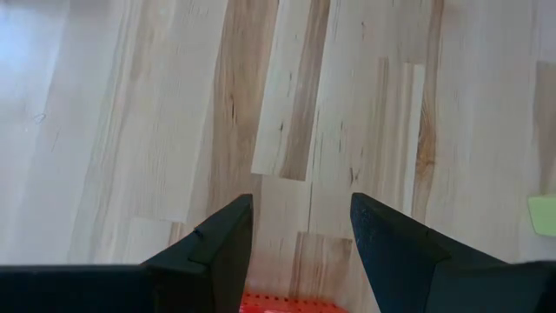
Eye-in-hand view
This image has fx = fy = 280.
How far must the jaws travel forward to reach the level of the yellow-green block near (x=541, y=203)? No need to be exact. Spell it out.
four inches
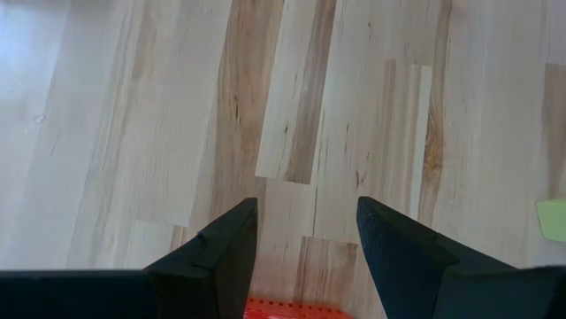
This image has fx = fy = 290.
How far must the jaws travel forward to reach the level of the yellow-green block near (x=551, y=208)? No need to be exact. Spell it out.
four inches
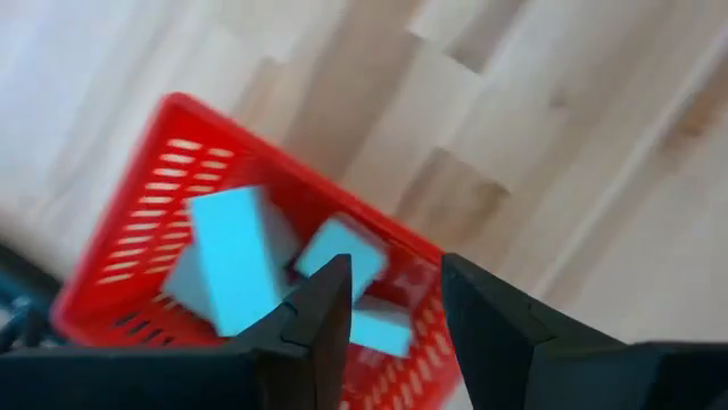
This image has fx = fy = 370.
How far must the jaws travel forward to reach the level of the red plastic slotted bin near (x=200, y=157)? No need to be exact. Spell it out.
three inches
